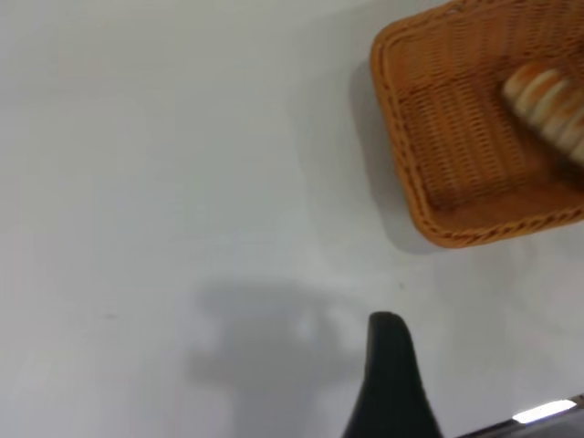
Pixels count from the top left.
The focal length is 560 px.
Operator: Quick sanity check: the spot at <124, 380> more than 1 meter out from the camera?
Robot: No
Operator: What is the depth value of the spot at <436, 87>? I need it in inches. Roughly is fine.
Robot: 22 inches
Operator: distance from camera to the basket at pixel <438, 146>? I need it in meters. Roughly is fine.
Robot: 0.54 meters
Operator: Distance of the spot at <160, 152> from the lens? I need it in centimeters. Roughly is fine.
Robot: 55 centimeters
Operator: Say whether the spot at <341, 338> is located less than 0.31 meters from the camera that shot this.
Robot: No
